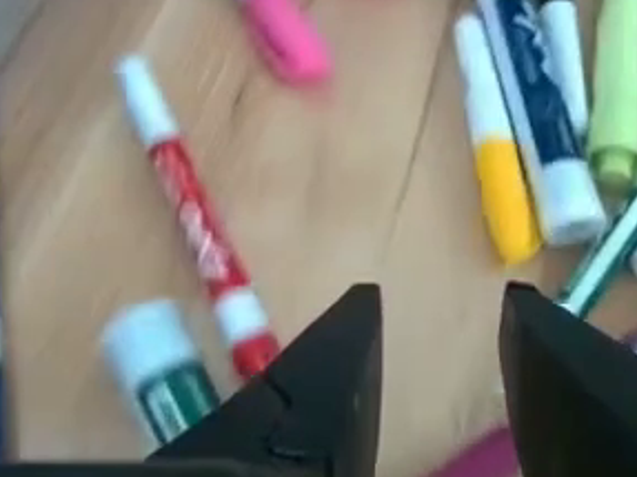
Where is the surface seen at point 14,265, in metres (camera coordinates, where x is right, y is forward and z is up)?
(-0.075, 0.185, -0.006)

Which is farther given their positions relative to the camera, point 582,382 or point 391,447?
point 391,447

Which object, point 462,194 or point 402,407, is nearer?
point 402,407

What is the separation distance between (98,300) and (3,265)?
0.025 metres

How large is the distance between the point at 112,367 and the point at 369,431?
10.0 centimetres

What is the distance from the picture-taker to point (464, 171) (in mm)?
211

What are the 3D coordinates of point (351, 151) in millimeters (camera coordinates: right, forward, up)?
(10, 210, 26)

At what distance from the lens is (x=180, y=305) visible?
0.608 feet

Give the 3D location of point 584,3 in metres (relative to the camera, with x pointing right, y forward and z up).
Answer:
(0.096, 0.247, 0.085)

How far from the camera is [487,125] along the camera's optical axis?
20.9 centimetres

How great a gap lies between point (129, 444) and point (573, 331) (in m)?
0.117

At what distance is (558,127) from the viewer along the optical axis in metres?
0.202

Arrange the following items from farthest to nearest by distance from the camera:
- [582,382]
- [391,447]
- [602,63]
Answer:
[602,63] > [391,447] > [582,382]

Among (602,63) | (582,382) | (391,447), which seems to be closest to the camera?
(582,382)

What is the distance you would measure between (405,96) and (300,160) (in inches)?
1.62

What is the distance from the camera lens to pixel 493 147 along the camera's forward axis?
0.205m

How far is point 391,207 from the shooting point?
0.204m

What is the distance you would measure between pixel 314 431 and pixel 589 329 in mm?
41

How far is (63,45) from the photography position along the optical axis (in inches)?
8.50

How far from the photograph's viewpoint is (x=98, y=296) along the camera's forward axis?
184mm

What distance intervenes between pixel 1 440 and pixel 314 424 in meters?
0.124

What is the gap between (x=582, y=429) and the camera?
0.242 feet

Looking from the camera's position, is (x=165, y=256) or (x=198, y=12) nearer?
(x=165, y=256)
